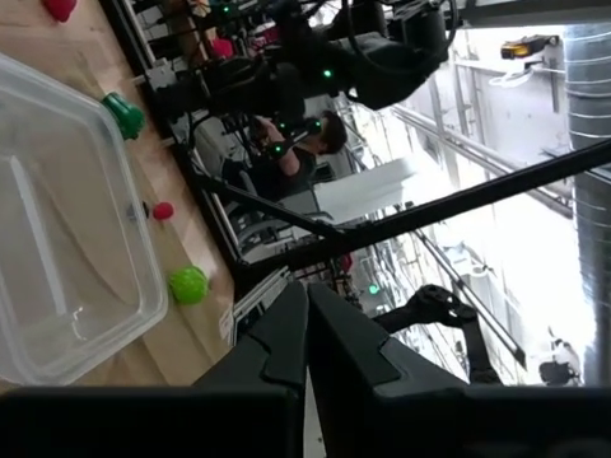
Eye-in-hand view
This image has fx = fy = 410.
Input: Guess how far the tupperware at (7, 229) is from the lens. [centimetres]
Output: 26.3 centimetres.
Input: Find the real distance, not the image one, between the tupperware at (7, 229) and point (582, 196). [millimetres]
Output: 3012 millimetres.
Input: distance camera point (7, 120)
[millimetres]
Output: 265 millimetres.
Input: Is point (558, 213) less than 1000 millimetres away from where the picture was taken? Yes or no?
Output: No.
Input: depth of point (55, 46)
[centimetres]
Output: 42.3 centimetres.
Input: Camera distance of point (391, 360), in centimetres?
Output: 6.6 centimetres.
